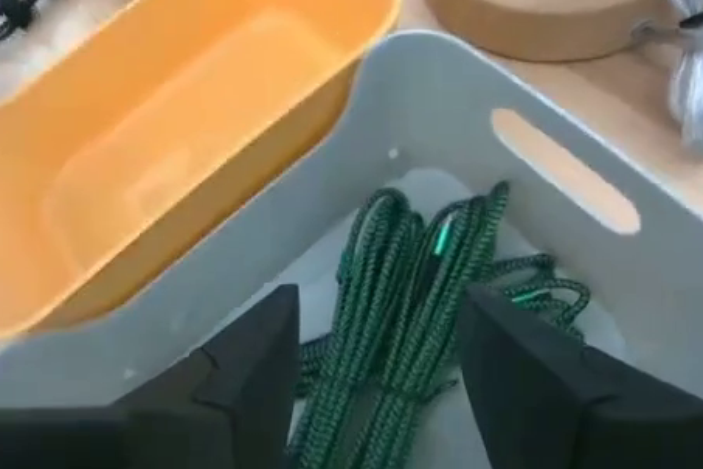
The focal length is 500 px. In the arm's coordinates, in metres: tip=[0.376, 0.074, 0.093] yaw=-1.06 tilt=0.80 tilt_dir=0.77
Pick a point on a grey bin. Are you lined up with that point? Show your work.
Grey bin: pixel (682, 316)
Where the gripper would land if it went straight down: (417, 351)
Offset right in the picture ≈ 0.076 m
Offset up in the picture ≈ 0.004 m
Picture right, in the arm's axes = (cos(yaw), sin(yaw)) = (cos(-1.06), sin(-1.06)) = (0.489, -0.872)
Picture up, in the arm's axes = (-sin(yaw), cos(yaw)) = (0.872, 0.489)
Move = offset right · picture right + offset up · picture up = 0.076 · (0.489, -0.872) + 0.004 · (0.872, 0.489) = (0.041, -0.064) m
New position = tip + move = (0.376, 0.074) + (0.041, -0.064) = (0.417, 0.010) m
Distance to move = √(0.041² + (-0.064)²) = 0.076 m
Lined up (within 0.02 m)? 0.076 ≥ 0.02, so no
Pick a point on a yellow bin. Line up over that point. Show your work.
Yellow bin: pixel (87, 174)
Where the gripper would land if it went straight down: (417, 351)
Offset right in the picture ≈ -0.174 m
Offset up in the picture ≈ 0.102 m
Picture right, in the arm's axes = (cos(yaw), sin(yaw)) = (cos(-1.06), sin(-1.06)) = (0.489, -0.872)
Picture up, in the arm's axes = (-sin(yaw), cos(yaw)) = (0.872, 0.489)
Move = offset right · picture right + offset up · picture up = -0.174 · (0.489, -0.872) + 0.102 · (0.872, 0.489) = (0.004, 0.202) m
New position = tip + move = (0.376, 0.074) + (0.004, 0.202) = (0.380, 0.276) m
Distance to move = √(0.004² + 0.202²) = 0.202 m
Already lined up (within 0.02 m)? 0.202 ≥ 0.02, so no
